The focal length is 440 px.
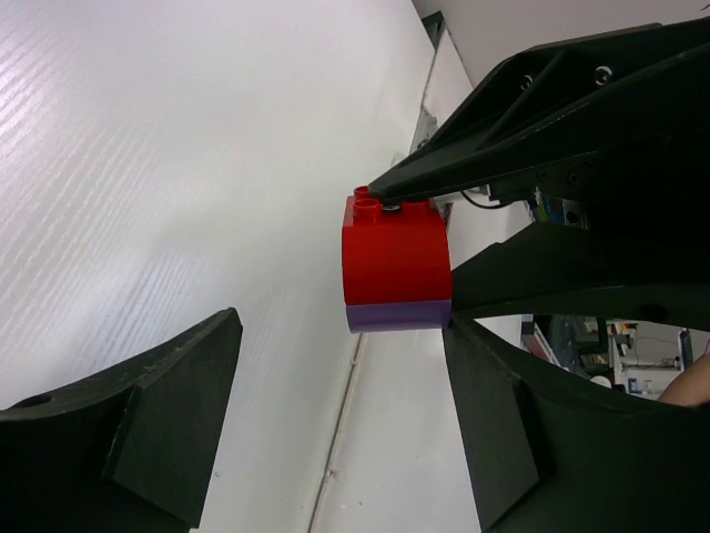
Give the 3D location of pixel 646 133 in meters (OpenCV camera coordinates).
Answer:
(0.076, -0.035, 0.114)

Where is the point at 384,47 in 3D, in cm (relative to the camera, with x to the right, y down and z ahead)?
(3.2, -27.9, 54.9)

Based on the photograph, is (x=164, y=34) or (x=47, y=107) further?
(x=164, y=34)

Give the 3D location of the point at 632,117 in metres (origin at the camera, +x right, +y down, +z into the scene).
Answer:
(0.072, -0.039, 0.113)

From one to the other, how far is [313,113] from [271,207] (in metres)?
0.117

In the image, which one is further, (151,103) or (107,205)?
(151,103)

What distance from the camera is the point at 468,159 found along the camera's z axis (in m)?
0.130

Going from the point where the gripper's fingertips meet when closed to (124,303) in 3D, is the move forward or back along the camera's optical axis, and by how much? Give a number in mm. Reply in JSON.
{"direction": "forward", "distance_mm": 105}

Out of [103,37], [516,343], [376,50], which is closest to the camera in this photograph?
[103,37]

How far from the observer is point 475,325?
12.5 cm

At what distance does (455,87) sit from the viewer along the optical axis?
0.723 m

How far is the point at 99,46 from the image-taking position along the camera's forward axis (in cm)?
25.7

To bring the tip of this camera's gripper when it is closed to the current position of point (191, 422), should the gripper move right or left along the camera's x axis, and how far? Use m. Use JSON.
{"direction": "left", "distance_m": 0.035}

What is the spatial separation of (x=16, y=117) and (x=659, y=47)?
0.909ft

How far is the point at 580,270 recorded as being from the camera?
150mm

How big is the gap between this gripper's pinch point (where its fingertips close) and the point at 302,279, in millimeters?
236

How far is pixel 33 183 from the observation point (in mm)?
222

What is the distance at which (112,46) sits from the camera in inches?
10.37

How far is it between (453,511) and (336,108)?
1.692 feet

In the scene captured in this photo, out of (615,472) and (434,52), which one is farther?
(434,52)

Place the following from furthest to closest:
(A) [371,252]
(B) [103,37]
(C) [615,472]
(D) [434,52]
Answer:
(D) [434,52]
(B) [103,37]
(A) [371,252]
(C) [615,472]

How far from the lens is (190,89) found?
306 millimetres

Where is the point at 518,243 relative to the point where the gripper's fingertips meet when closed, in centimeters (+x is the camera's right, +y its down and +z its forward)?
(7.2, -2.8, 2.8)

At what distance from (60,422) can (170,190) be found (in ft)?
0.818

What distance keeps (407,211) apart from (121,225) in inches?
7.76

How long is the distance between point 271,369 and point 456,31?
0.636m

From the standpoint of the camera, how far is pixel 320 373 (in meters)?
0.386
